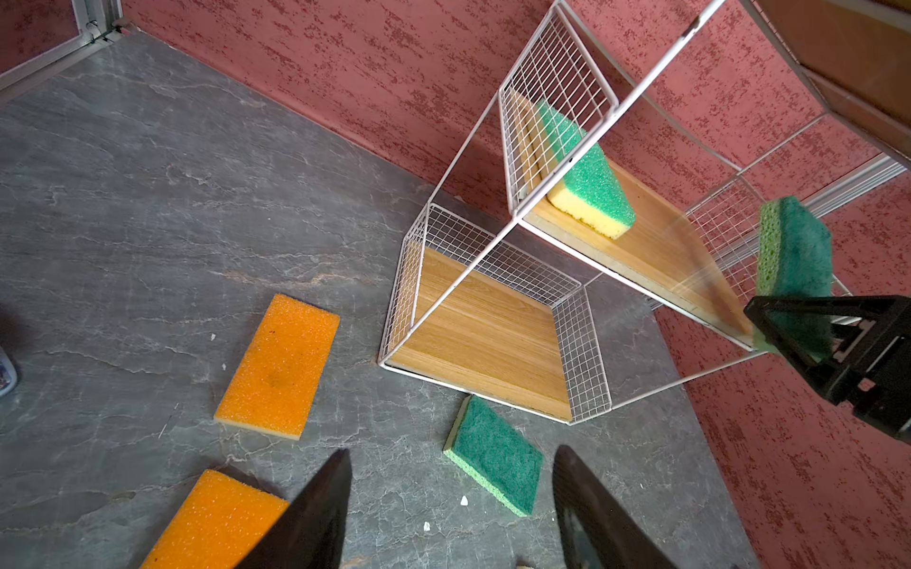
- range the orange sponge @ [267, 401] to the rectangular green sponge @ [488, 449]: 9.2 inches
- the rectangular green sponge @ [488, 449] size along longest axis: 4.8 inches
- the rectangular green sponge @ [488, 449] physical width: 2.9 inches
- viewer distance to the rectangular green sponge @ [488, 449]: 14.3 inches
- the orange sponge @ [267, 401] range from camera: 10.8 inches
